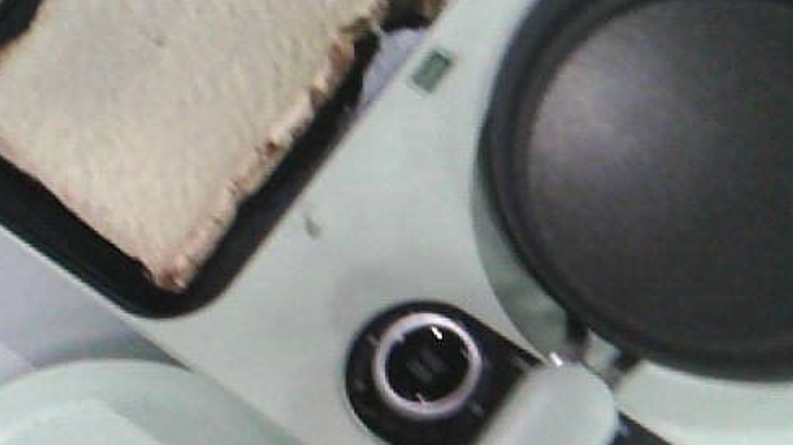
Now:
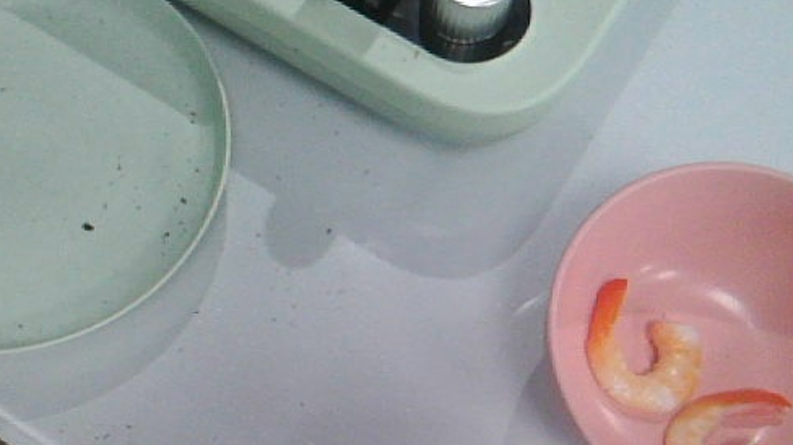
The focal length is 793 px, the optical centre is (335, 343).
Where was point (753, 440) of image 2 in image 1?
out of view
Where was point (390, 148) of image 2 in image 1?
out of view
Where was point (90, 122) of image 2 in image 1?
out of view
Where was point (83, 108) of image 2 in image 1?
out of view
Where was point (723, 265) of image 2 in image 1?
out of view
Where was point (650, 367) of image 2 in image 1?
out of view
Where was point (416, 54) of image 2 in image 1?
out of view
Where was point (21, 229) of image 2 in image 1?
out of view
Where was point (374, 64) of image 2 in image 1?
out of view
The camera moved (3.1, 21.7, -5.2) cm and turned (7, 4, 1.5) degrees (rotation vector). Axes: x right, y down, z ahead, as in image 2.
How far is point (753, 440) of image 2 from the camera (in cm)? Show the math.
Match in image 1: out of view, so can't triangulate
Estimated depth: about 31.2 cm
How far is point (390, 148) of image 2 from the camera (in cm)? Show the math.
Match in image 1: out of view, so can't triangulate
Estimated depth: about 35.9 cm
